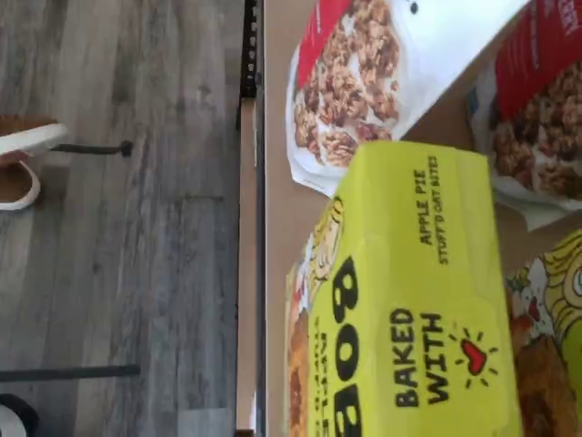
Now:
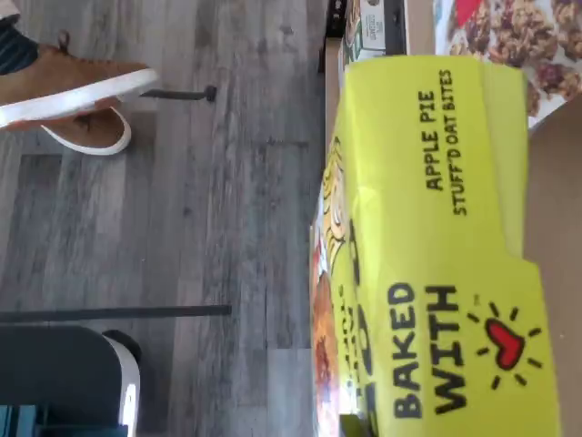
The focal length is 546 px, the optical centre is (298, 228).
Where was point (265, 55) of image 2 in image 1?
[183, 113]
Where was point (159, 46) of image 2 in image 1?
[74, 102]
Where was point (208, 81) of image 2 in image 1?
[124, 136]
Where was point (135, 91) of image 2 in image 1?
[43, 146]
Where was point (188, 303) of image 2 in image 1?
[94, 363]
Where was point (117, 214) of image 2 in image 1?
[21, 271]
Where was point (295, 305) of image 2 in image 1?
[208, 362]
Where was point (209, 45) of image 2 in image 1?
[126, 102]
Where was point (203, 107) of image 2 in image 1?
[117, 162]
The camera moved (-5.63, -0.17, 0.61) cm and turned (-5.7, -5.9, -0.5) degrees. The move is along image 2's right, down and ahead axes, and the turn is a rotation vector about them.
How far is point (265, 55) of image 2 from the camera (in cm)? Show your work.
Match in image 1: (183, 113)
Lens distortion: small
Without the rotation = (183, 113) rotated by (5.7, 5.9, 0.5) degrees = (240, 56)
Parallax in x = 240 - 265 = -25 px
Pixels from centre = 240 - 298 = -58 px
Depth = (focal length * move right - pixels from centre * move ahead) / parallax = (546 * (-5.63) - (-58) * 0.61) / (-25) = (-3073.98 - (-35.38)) / (-25) = -3038.6 / (-25) = 121.5 cm
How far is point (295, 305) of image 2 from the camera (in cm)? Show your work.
Match in image 1: (208, 362)
Lens distortion: small
Without the rotation = (208, 362) rotated by (5.7, 5.9, 0.5) degrees = (265, 304)
Parallax in x = 265 - 295 = -30 px
Pixels from centre = 265 - 298 = -33 px
Depth = (focal length * move right - pixels from centre * move ahead) / parallax = (546 * (-5.63) - (-33) * 0.61) / (-30) = (-3073.98 - (-20.13)) / (-30) = -3053.85 / (-30) = 101.8 cm
